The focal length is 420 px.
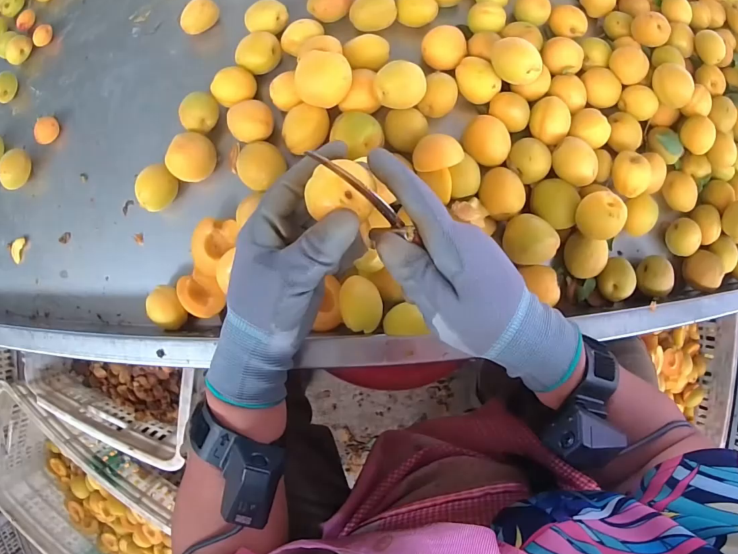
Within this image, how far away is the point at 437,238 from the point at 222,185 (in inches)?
10.58

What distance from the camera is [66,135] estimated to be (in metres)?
0.380

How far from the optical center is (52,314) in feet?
1.267

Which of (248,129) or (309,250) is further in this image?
(248,129)

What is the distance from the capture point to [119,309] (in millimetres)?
384

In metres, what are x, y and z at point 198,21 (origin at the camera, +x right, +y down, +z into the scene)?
(-0.193, -0.265, 0.357)

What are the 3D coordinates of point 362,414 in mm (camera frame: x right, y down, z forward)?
(-16, 266, 778)

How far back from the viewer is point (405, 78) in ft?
1.057

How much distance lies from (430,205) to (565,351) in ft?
0.426

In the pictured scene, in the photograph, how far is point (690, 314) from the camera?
337 millimetres

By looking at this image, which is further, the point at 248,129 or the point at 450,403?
the point at 450,403

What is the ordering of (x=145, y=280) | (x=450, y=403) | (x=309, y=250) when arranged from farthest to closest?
(x=450, y=403) → (x=145, y=280) → (x=309, y=250)

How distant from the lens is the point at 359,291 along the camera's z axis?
1.072 feet

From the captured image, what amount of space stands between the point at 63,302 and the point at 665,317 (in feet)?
2.122

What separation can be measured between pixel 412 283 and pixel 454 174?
0.144 m

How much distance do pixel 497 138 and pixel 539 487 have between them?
33.3 centimetres

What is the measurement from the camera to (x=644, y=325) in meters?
0.334

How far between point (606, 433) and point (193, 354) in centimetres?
32.9

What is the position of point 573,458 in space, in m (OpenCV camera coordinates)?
(0.129, 0.123, 0.230)

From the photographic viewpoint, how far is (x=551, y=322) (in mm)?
255

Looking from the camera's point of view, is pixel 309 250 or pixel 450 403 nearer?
pixel 309 250

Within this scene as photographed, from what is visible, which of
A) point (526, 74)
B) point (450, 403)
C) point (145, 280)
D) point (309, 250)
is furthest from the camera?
point (450, 403)

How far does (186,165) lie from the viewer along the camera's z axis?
34.8 centimetres
